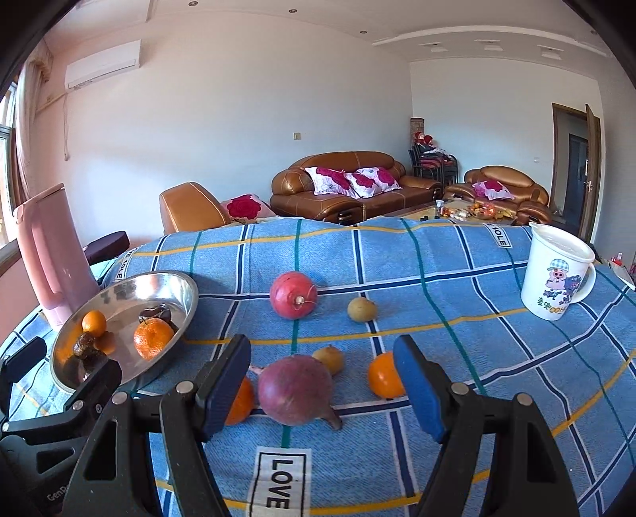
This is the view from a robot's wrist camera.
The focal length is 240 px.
which one closer to camera, the small tan fruit at pixel (x=361, y=309) or the blue checked cloth?
small tan fruit

narrower than 3 cm, the red round fruit at pixel (x=293, y=294)?
No.

Let me know the depth of the red round fruit at pixel (x=293, y=294). (Unit: centimeters) No need to be exact. Digits only.
24

How wide is the small tan fruit at pixel (x=361, y=309), so I know how far to open the claw? (Unit: centimeters) No need to be exact. Digits only.
3

Which has the larger distance to the camera, the orange or the purple-red root-like fruit at pixel (x=295, y=390)?
orange

